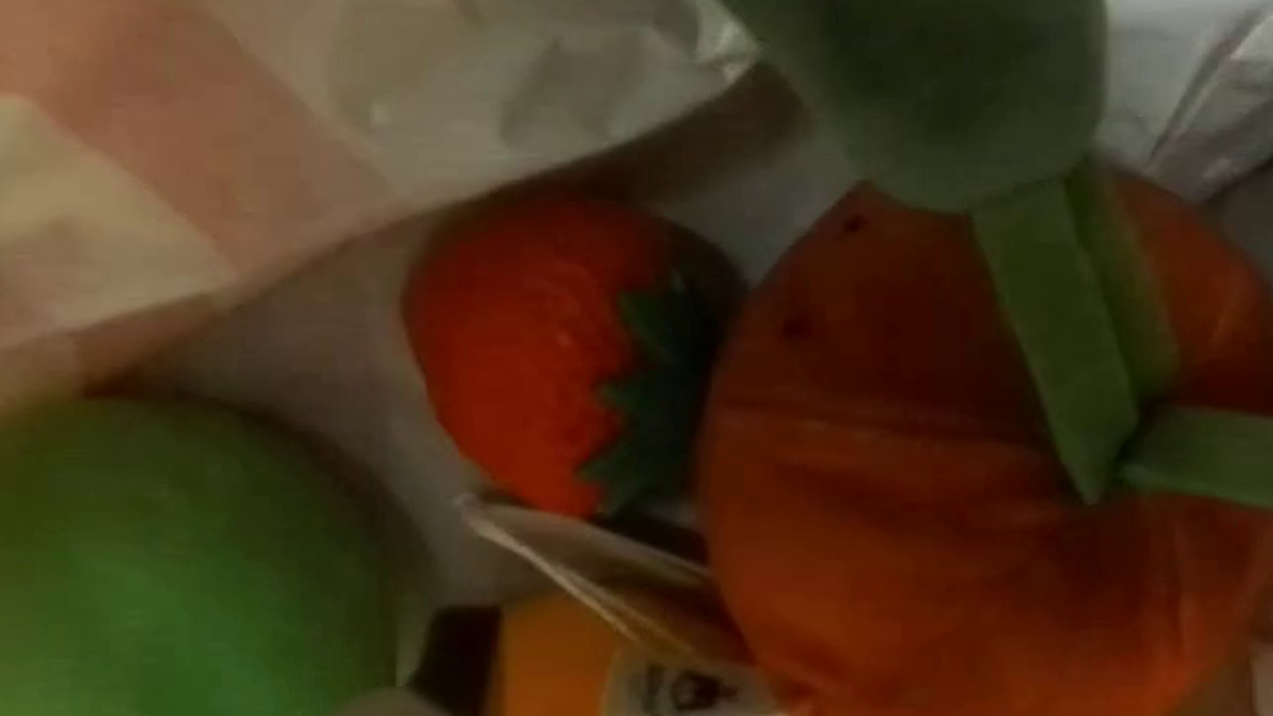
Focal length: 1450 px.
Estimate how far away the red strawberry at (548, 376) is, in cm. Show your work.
Actual size ≈ 4.5 cm
Edges: (515, 498), (598, 199)
Size in pixels = √((598 - 515)² + (498 - 199)²) = 310 px
Depth = focal length × actual size / size in pixels = 1450 × 4.5 / 310 = 21.0 cm
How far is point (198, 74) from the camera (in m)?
0.19
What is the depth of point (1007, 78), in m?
0.14
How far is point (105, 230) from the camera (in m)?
0.20
